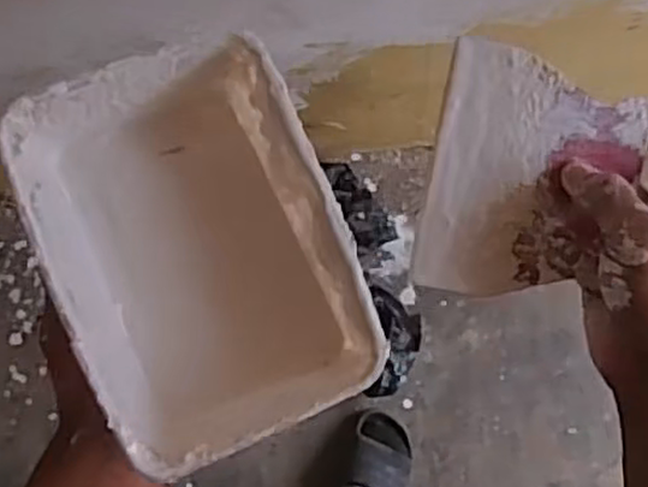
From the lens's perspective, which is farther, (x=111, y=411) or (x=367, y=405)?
(x=367, y=405)

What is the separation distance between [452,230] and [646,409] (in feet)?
0.413

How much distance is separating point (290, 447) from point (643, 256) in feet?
3.280

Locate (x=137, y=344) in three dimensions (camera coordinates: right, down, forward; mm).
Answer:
(-90, 49, 397)

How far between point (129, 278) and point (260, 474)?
0.945m

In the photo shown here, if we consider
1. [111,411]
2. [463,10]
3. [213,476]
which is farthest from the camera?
[213,476]

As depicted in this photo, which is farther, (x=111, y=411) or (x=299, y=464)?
(x=299, y=464)

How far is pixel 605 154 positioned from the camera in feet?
1.337

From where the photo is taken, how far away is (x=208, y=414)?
0.415 metres

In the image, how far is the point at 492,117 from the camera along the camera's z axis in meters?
0.400

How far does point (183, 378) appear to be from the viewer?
41.3cm

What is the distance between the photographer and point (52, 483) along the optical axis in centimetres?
37.8

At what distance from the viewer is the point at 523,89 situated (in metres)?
0.400

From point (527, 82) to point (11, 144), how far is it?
9.51 inches

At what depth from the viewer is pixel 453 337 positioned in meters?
1.306

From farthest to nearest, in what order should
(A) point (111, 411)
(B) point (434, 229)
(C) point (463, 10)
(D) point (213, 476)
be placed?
(D) point (213, 476), (C) point (463, 10), (B) point (434, 229), (A) point (111, 411)

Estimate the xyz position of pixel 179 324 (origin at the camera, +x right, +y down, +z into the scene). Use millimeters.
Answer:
(-73, 41, 413)

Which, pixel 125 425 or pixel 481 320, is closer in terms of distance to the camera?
pixel 125 425

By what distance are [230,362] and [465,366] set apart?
0.933 metres

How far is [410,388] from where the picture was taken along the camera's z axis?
1289 mm

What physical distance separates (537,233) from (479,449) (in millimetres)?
965

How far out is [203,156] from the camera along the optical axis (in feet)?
1.356

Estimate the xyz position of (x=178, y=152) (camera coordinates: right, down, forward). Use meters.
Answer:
(-0.072, -0.045, 0.407)
